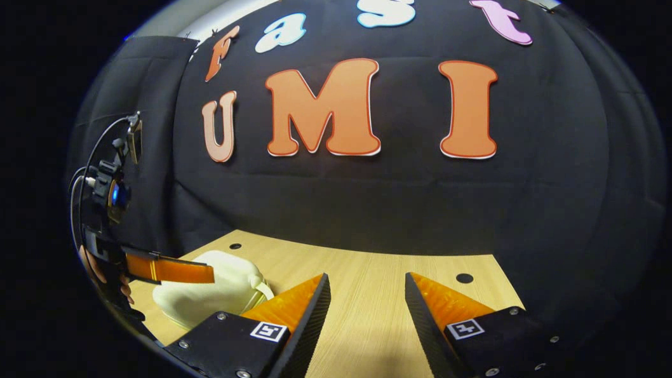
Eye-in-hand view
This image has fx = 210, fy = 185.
How much distance separates the camera from the black cloth wall at (x=399, y=202) in inches? -> Its depth is about 22.0 in.
Checking: how far is the spot at (x=485, y=63) from my camera right now in inches? -> The camera is 12.9 in from the spot at (x=485, y=63).
How far into the scene is the spot at (x=376, y=208), counting from the camera in inches? -> That's 23.2 in.
Compute the depth of the spot at (x=516, y=283) in camera coordinates. Give it in inches. -> Roughly 19.3 in.
